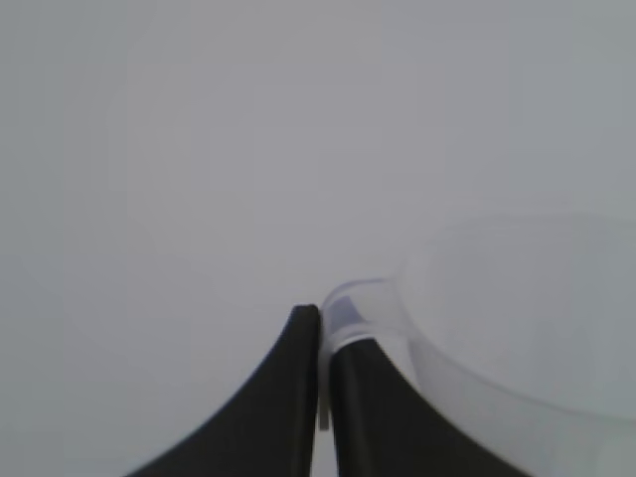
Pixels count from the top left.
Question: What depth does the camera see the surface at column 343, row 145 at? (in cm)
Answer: ~35.9 cm

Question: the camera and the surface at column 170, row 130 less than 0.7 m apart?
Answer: yes

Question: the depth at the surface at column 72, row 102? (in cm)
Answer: ~35.7 cm

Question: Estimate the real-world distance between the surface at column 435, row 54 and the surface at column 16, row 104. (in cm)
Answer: ~29.2 cm

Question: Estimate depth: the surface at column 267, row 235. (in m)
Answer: ~0.360 m

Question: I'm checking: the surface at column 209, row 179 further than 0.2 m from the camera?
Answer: yes

